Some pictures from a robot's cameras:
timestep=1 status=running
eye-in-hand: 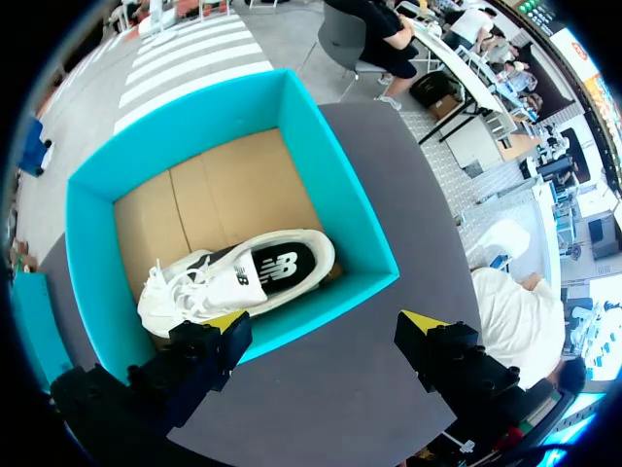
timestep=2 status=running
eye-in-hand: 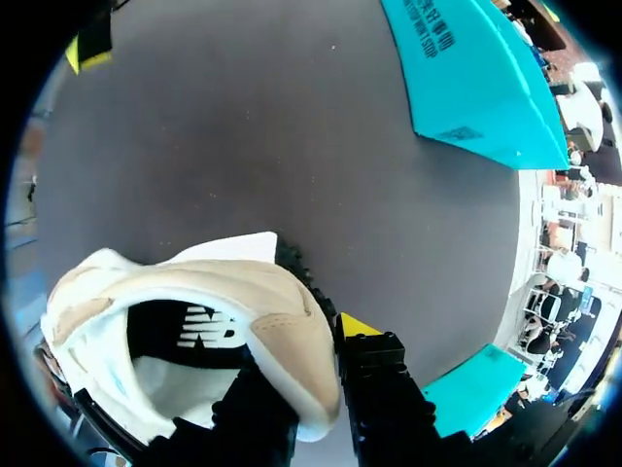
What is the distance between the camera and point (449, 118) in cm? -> around 14.1 cm
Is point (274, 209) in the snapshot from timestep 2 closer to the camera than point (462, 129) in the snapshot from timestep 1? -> yes
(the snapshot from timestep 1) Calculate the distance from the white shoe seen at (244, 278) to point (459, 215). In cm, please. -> around 171.5 cm
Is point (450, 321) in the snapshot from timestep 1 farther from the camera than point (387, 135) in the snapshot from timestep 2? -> yes
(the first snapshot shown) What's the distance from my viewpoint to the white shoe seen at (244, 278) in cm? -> around 18.9 cm
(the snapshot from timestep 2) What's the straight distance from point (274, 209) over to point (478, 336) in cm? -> around 45.2 cm
